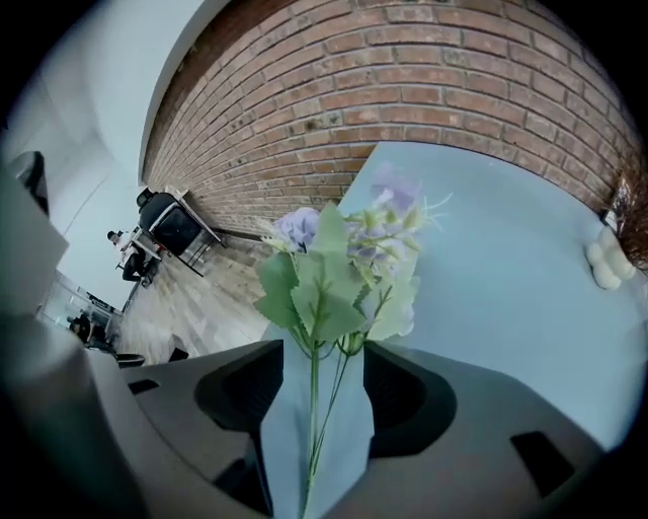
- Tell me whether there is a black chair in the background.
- Yes, a black chair stands on the left side of the background.
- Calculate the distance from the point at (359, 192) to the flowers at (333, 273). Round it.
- 25 cm
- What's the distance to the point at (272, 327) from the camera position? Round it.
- 17 cm
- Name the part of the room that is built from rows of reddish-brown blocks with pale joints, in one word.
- Wall
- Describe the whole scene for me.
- A wide-angle view shows artificial-looking purple and white flowers with green leaves held up close at the gripper, above a light blue surface. A curved-looking brick wall rises behind it, with a white vase-like object at the right. On the left, a room with a wood-look floor, a black chair and a seated person can be seen.
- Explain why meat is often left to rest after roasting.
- Resting lets the juices settle back through the meat, so less runs out when it is carved.
